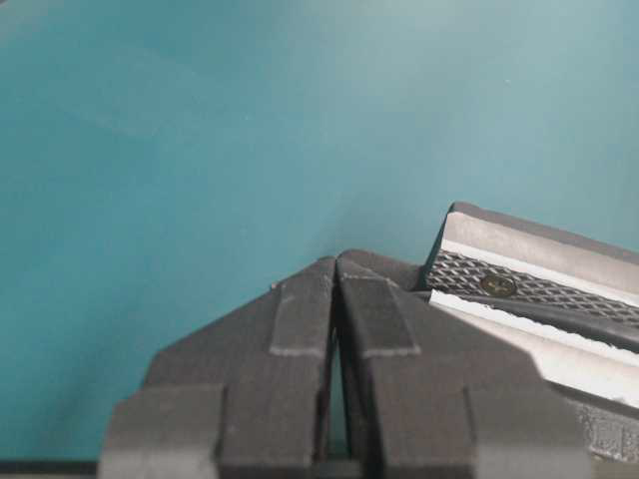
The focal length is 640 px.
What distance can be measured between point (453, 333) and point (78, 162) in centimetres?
23.9

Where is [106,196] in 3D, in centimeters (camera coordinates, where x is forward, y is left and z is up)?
(26.8, 8.5, 1.7)

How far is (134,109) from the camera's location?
301 millimetres

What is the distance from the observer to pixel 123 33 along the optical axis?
13.20 inches

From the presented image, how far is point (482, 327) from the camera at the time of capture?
0.14 metres

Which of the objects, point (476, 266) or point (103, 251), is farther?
point (103, 251)

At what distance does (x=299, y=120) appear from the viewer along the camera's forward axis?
1.008ft

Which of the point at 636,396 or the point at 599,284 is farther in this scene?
the point at 599,284

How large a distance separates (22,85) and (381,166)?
176 mm

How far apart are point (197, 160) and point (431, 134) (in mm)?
115

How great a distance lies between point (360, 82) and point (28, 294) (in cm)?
19.1

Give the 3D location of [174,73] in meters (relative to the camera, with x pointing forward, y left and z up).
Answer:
(0.319, 0.067, 0.082)

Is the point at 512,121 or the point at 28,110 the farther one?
the point at 512,121

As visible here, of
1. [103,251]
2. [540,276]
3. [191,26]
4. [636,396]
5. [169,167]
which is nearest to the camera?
[636,396]

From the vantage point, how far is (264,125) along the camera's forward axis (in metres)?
0.30

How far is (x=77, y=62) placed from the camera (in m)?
0.32

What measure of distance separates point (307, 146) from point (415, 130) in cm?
5.6

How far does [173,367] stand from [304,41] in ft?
0.99

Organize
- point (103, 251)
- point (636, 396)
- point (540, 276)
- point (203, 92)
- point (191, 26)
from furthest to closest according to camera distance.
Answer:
1. point (191, 26)
2. point (203, 92)
3. point (103, 251)
4. point (540, 276)
5. point (636, 396)

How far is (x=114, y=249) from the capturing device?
250 millimetres

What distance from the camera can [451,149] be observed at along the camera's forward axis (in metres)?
0.31

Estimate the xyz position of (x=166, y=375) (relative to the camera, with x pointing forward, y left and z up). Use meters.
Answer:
(0.067, 0.015, -0.015)

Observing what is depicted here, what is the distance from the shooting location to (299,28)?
1.158 feet
